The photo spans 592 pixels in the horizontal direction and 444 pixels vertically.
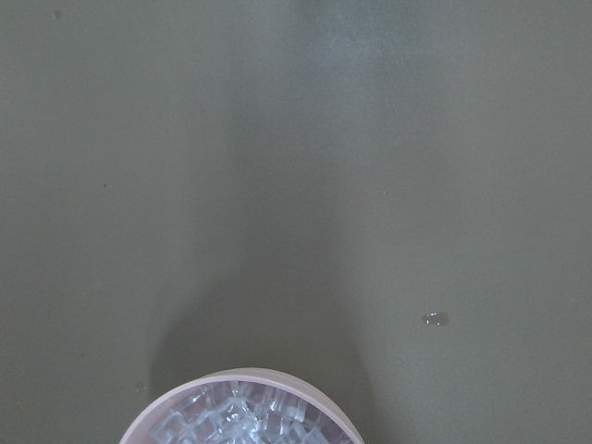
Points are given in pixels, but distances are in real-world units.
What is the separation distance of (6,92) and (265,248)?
0.302 meters

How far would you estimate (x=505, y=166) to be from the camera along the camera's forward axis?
1.158 ft

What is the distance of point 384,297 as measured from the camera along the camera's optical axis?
367 millimetres

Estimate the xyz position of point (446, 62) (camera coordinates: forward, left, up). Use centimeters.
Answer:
(36.0, -12.6, 13.3)

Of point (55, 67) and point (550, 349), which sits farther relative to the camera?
point (55, 67)

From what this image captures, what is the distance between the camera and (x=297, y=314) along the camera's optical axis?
14.88 inches

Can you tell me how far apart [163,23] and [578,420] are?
496 mm

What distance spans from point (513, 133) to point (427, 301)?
15.6 cm

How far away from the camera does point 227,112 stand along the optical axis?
38.7 cm

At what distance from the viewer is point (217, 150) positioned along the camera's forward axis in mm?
389

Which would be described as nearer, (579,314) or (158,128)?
(579,314)

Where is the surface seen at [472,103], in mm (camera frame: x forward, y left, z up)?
(357, -146, 98)

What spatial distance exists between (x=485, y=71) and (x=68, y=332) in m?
0.444

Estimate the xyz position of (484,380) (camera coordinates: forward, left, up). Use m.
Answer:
(0.355, -0.156, -0.133)

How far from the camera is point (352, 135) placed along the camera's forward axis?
1.218 feet

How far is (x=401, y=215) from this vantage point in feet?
1.198

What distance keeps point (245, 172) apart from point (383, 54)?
15.8 centimetres

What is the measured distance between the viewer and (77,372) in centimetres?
40.8

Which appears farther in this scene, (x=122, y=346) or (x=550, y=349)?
(x=122, y=346)

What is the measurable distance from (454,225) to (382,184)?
6.9cm

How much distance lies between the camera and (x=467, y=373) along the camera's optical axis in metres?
0.357
